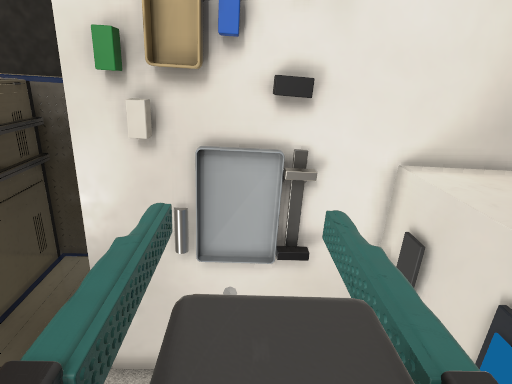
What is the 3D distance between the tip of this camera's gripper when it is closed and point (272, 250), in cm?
45.5

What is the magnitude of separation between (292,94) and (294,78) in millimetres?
23

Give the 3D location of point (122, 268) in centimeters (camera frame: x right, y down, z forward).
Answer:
(-4.5, 2.6, 10.6)

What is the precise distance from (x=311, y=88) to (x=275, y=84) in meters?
0.056

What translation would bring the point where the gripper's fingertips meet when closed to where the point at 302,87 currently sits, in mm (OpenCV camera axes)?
(75, -177, 315)

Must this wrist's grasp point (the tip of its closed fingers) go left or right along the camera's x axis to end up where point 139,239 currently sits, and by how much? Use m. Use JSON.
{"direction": "left", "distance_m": 0.043}

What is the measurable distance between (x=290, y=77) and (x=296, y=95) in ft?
0.093

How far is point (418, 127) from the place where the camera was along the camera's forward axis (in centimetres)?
54.3

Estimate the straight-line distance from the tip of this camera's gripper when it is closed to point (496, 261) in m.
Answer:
0.327

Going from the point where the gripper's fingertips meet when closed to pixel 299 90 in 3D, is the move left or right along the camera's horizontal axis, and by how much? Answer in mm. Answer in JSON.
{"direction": "right", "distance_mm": 71}

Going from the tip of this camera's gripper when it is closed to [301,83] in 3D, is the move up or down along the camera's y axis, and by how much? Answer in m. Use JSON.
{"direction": "up", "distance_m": 0.182}

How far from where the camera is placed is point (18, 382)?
6.3 cm

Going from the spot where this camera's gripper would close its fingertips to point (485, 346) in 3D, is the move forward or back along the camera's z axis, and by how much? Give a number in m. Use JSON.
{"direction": "forward", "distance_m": 0.173}

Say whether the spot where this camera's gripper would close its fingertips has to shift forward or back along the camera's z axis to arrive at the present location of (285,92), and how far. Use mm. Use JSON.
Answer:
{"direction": "forward", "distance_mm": 317}

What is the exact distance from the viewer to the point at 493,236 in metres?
0.350

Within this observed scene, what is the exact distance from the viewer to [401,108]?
530 millimetres

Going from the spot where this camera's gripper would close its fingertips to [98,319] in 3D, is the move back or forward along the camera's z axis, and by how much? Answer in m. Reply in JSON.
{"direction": "back", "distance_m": 0.083}

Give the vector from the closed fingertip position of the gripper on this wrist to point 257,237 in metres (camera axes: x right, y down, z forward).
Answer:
(0.007, 0.072, 0.433)

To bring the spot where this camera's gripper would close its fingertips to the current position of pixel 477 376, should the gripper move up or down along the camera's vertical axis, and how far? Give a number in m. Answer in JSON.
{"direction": "down", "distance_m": 0.028}

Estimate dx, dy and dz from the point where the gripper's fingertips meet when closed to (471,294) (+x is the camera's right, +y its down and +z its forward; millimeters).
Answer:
(264, 108, 210)
